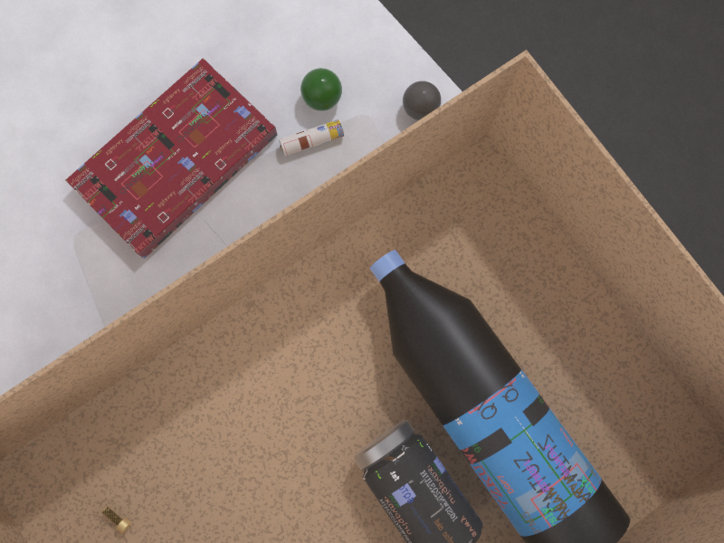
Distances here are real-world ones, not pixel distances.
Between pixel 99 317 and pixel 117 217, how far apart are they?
0.328 ft

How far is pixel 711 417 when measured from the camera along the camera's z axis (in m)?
0.677

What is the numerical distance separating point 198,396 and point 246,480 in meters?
0.091

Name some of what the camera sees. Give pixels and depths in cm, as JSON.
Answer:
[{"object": "jar", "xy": [416, 489], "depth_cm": 61.0}, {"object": "box", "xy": [172, 157], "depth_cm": 70.9}, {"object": "ball", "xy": [421, 100], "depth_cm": 71.2}]

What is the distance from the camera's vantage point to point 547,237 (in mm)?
723

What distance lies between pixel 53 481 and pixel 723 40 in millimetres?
1482

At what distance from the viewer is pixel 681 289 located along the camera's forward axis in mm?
584

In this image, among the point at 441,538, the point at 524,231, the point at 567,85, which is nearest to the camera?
the point at 441,538

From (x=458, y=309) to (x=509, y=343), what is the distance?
0.106 metres

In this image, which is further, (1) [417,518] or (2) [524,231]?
(2) [524,231]

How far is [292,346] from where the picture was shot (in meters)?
0.697

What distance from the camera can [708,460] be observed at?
0.683m

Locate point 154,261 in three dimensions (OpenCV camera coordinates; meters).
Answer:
(-0.208, -0.010, 0.712)

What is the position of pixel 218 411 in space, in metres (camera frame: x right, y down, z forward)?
(-0.138, 0.135, 0.683)

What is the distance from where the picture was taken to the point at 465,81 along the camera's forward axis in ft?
4.749

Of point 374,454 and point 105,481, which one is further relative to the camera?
point 105,481

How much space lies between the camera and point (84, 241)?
28.15 inches

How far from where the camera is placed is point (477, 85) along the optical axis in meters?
0.574
